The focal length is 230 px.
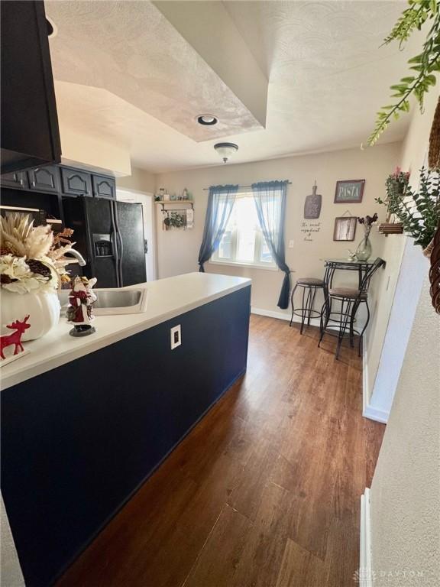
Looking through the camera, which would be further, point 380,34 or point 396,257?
point 396,257

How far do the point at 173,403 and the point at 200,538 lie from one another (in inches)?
24.2

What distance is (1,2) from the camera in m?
0.55

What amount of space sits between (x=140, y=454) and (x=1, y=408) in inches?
32.5

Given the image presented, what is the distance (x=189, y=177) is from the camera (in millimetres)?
4391

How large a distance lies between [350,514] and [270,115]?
9.85 ft

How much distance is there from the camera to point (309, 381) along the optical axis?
231 cm

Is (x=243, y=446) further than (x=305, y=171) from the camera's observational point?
No

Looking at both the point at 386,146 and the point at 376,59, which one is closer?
the point at 376,59

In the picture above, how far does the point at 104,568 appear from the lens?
0.99 meters

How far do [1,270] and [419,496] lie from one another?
1.28 meters

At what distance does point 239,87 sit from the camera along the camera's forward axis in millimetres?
1469

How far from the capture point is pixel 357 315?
10.9 feet

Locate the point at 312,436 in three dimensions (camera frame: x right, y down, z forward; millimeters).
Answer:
(659, 1020, 1681)

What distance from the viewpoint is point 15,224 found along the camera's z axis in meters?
0.79

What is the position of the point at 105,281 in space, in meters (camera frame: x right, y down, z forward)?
(-1.60, -0.17, 3.28)

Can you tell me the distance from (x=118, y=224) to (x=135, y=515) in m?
3.14

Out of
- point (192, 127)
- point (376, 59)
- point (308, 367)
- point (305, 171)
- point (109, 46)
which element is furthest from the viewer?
point (305, 171)

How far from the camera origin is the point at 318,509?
1.23 m

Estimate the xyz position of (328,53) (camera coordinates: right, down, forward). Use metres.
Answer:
(0.66, -1.47, 1.44)

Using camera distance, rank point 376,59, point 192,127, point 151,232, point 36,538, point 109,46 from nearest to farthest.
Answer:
point 36,538 < point 109,46 < point 376,59 < point 192,127 < point 151,232

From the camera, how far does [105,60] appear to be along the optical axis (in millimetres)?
1256

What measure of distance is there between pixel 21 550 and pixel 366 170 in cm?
418
